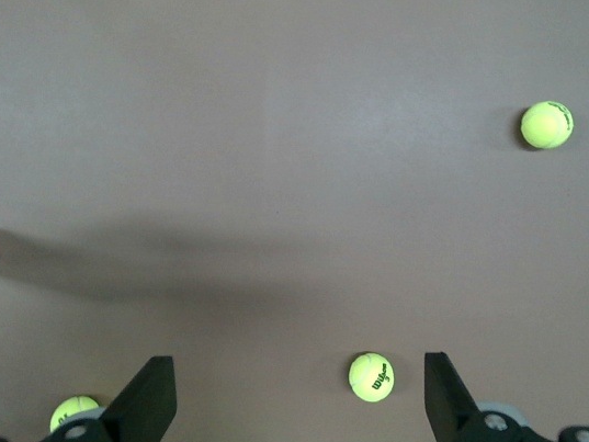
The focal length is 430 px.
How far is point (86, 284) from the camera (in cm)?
67.1
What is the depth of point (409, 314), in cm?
67.2
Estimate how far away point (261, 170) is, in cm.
65.2
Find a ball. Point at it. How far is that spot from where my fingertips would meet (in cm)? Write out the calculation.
Where the fingertips would meet: at (300, 360), depth ≈ 16.4 cm
Ball: at (371, 376), depth ≈ 62.2 cm
Ahead = object depth - fingertip depth = 62.2 - 16.4 = 45.8 cm
Right of the fingertips ≈ 7.4 cm
Down from the fingertips ≈ 19.2 cm
Straight-line distance = √(ahead² + right² + down²) = √(45.8² + 7.4² + 19.2²) = 50.2 cm
